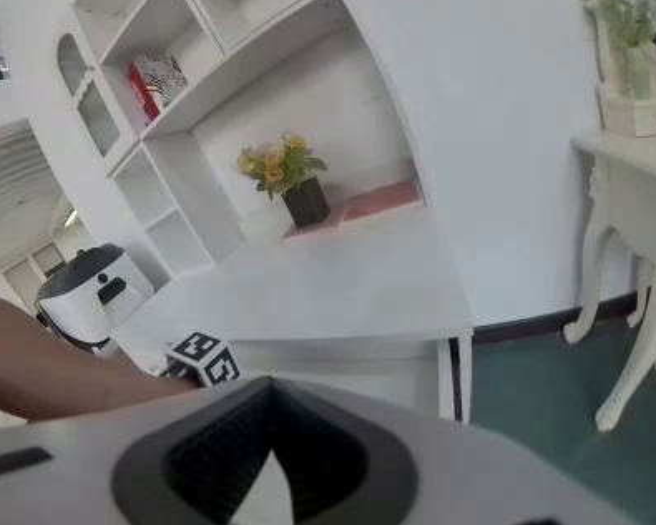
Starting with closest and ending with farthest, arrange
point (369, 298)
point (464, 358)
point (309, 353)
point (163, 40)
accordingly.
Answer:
point (464, 358), point (369, 298), point (309, 353), point (163, 40)

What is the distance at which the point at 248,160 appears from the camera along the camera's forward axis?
0.551 m

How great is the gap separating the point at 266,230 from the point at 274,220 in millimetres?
60

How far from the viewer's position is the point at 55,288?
0.762 m

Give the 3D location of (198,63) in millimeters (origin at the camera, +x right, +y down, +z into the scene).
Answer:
(-425, -707, 668)

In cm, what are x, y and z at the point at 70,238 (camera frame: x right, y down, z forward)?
(-604.3, -57.8, 409.7)

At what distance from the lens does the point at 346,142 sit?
74.6cm

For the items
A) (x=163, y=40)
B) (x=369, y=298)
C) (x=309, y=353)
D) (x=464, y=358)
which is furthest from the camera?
(x=163, y=40)

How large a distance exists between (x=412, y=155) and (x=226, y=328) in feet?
1.753

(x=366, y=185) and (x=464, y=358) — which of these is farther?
(x=366, y=185)

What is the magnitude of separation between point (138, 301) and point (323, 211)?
110.4 centimetres

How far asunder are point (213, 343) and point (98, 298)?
3.570ft

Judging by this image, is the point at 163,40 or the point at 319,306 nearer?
the point at 319,306

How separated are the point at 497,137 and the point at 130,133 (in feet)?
3.687

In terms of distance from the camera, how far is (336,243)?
0.605 m

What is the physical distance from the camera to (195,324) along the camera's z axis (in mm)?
528

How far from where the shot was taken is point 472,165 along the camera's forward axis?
2.303 ft

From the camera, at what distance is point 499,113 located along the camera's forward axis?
60.7 cm

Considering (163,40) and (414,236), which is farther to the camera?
(163,40)

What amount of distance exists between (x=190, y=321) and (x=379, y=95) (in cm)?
80.4

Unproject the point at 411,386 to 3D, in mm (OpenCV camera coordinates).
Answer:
(132, 189, 367)

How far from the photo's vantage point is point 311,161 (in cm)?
57.5

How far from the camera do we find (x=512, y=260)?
0.823 metres
